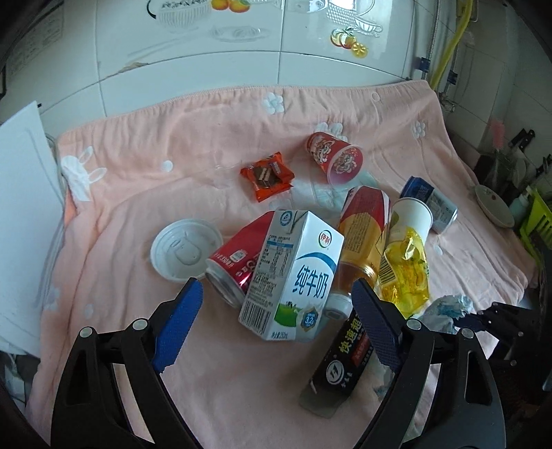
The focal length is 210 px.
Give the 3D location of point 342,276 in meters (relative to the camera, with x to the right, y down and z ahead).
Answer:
(0.063, 0.052, 0.197)

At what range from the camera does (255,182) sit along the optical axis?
1.098 feet

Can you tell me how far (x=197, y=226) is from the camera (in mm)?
273

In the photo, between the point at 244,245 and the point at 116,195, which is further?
the point at 116,195

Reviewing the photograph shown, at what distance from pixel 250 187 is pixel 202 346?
257 mm

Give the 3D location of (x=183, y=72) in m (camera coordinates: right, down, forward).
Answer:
(-0.157, -0.248, 0.260)

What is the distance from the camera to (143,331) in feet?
0.202

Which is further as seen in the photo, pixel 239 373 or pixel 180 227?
pixel 180 227

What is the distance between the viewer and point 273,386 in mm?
158

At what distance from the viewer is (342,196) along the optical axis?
0.362 meters

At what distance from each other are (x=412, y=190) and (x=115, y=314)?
48.1 centimetres

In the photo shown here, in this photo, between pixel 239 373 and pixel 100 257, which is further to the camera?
pixel 100 257

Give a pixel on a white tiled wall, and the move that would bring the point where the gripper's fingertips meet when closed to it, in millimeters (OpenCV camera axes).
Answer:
(193, 62), offset (-138, -297, 124)

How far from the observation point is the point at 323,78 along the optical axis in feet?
1.136

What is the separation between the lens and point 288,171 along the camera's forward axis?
0.332m

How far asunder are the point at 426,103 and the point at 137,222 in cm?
65.5

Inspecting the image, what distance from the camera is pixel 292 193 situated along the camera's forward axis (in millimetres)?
354

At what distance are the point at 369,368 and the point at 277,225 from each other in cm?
17.0
